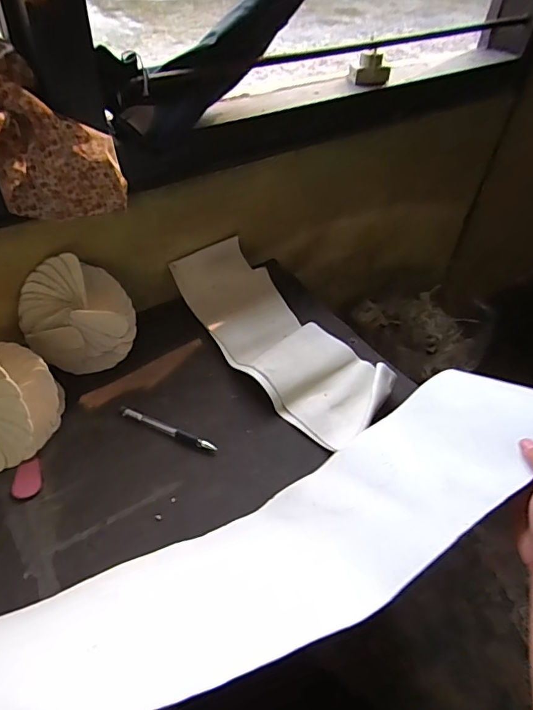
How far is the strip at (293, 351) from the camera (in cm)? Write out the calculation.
Edges: (177, 259), (369, 426)
Physical span ≈ 34.5 cm
Span in the image = √((369 − 177)² + (426 − 259)²) = 254 px
Focal length ≈ 470 px
Distance = focal length × physical span / span in the image = 470 × 34.5 / 254 = 63.8 cm
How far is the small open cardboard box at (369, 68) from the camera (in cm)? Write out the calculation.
Edges: (349, 68), (391, 68)
Physical span ≈ 6.5 cm
Span in the image = 391 − 349 = 42 px
Distance = focal length × physical span / span in the image = 470 × 6.5 / 42 = 72.7 cm
